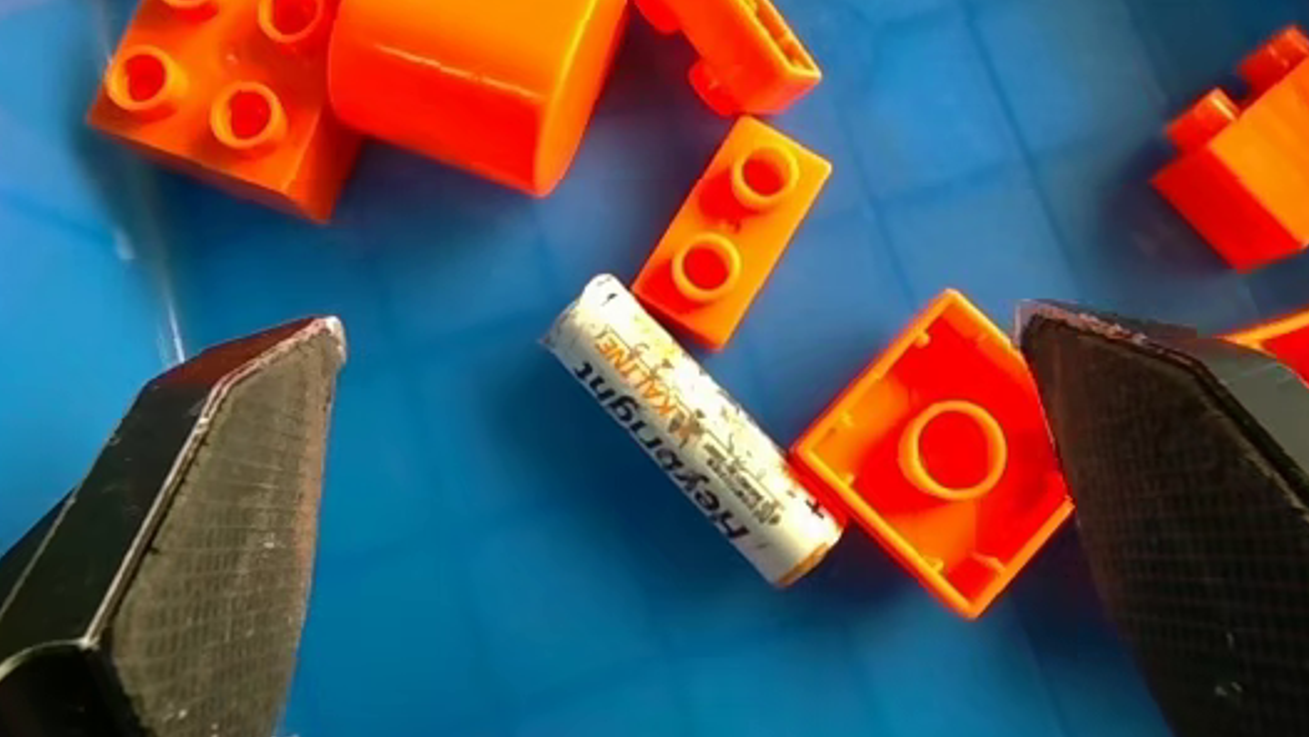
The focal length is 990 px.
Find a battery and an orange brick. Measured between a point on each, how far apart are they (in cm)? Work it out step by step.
Battery: at (693, 429), depth ≈ 12.6 cm
Orange brick: at (730, 235), depth ≈ 13.5 cm
Offset across the image ≈ 2.6 cm
Depth offset = 13.5 - 12.6 = 0.9 cm
Total distance = √(offset across the image² + depth offset²) = √(2.6² + 0.9²) = 2.8 cm
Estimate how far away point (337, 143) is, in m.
0.141
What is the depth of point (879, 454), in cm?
12.8
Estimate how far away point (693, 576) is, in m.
0.135
